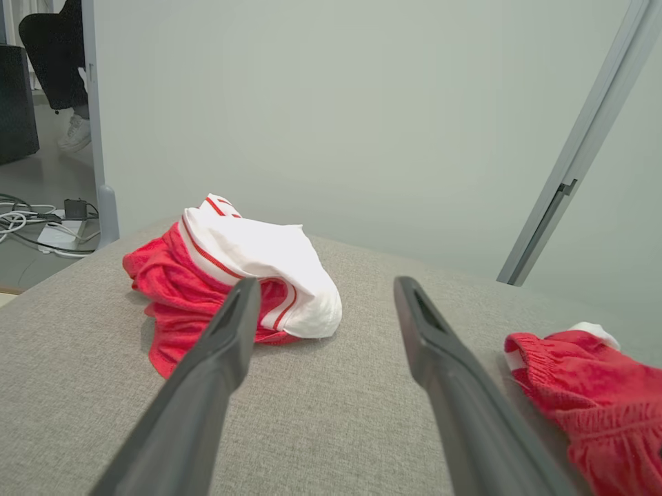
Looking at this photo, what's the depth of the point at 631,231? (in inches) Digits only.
26.7
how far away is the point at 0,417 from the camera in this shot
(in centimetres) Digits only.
18.4
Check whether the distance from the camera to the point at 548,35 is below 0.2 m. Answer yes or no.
No.
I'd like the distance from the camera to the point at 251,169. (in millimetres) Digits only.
721
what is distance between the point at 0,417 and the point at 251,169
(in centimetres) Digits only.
59.7
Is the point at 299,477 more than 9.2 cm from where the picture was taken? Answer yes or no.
Yes.
